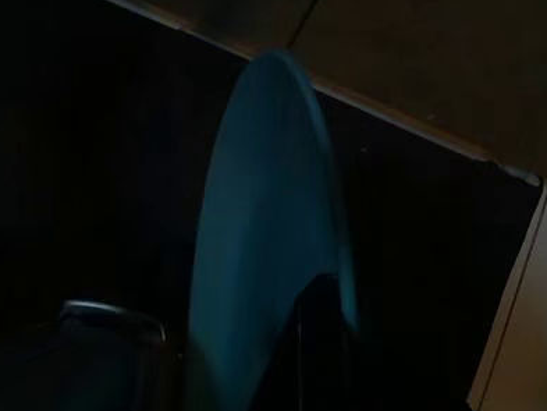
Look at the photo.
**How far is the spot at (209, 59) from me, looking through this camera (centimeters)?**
64 cm

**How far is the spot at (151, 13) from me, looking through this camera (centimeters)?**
63 cm

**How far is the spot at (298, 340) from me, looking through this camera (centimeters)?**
8 cm

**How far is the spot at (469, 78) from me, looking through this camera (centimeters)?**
51 cm

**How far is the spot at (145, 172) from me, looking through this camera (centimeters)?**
63 cm

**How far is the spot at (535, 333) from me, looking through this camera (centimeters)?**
69 cm

